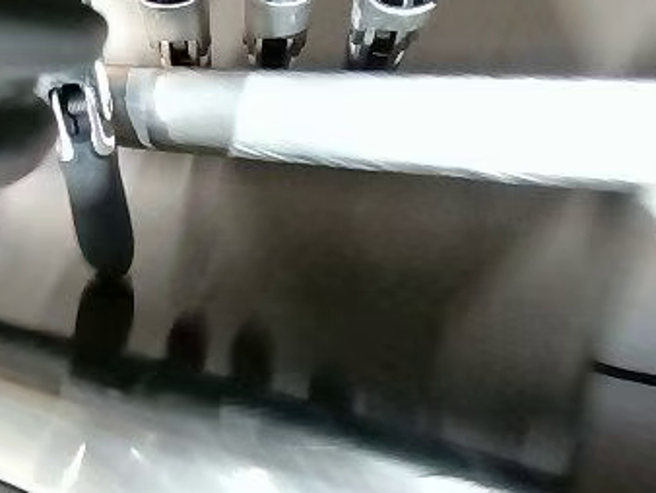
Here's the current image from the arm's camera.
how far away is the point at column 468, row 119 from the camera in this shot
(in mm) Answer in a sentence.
Along the camera's viewing axis, the point at column 468, row 119 is 144 mm out.
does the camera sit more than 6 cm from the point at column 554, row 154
Yes
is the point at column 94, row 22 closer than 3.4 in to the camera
Yes
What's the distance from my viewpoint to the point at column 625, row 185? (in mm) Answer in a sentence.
From the viewpoint of this photo, the point at column 625, row 185 is 159 mm away.
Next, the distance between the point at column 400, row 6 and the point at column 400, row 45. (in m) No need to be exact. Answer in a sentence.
The point at column 400, row 6 and the point at column 400, row 45 sit about 0.02 m from each other.
